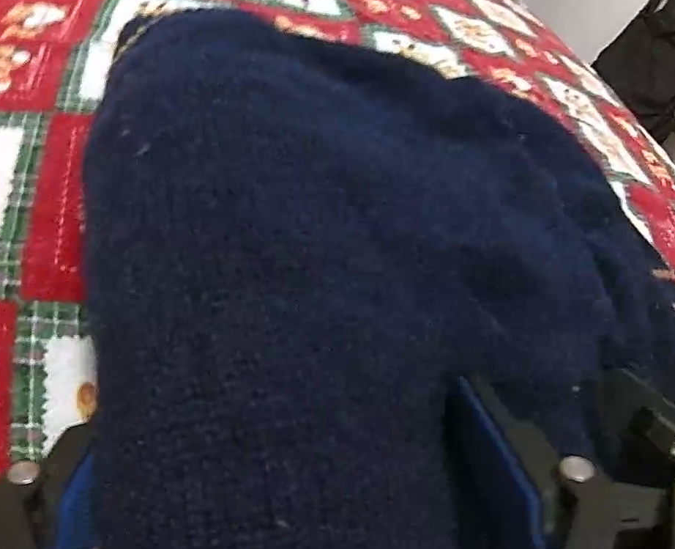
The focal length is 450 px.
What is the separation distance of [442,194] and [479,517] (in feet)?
0.295

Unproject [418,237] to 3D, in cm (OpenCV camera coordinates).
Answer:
(2.2, -1.0, 11.8)

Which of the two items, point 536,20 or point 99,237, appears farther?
point 536,20

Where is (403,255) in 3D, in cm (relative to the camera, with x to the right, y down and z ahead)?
(1.7, -0.5, 11.3)

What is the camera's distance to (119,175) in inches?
4.05

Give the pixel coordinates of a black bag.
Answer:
[670, 61]

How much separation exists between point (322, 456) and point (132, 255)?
0.057 m

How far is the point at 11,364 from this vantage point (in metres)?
0.108

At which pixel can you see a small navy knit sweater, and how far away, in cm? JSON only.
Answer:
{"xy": [311, 237], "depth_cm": 9.7}

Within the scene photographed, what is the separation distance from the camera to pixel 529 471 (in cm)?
7.4

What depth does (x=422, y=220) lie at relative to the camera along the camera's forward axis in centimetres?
12.2

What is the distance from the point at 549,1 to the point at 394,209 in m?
2.693

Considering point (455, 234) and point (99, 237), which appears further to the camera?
point (455, 234)

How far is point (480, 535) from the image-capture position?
82 millimetres

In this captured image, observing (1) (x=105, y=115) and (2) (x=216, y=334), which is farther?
(1) (x=105, y=115)

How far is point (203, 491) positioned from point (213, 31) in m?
0.148

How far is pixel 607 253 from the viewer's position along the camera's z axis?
149mm

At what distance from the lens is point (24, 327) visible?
115 mm

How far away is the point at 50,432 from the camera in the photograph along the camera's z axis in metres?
0.103
